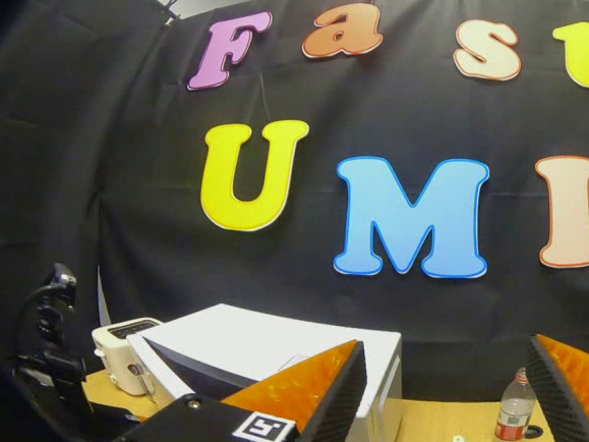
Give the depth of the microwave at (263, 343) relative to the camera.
The camera is separated from the microwave at (263, 343) by 20.9 inches.
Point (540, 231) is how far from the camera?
The camera is separated from point (540, 231) by 21.4 inches.
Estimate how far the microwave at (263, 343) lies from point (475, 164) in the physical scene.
distance from point (475, 164) to the microwave at (263, 343) is roughly 23.6 inches
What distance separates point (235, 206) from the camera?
In this image, the depth of point (235, 206) is roughly 33.1 inches.
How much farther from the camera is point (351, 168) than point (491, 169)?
The offset in depth of point (351, 168) relative to point (491, 169) is 5.3 inches.
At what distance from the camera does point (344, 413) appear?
Seen from the camera, point (344, 413) lies at a depth of 4.3 inches.
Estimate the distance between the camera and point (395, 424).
Point (395, 424) has a depth from the camera of 18.6 inches.
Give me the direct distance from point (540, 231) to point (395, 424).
Point (395, 424) lies at a distance from point (540, 231) of about 21.8 inches.
